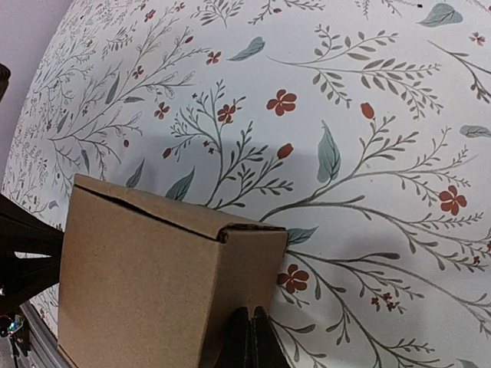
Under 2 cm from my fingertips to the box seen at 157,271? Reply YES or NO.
NO
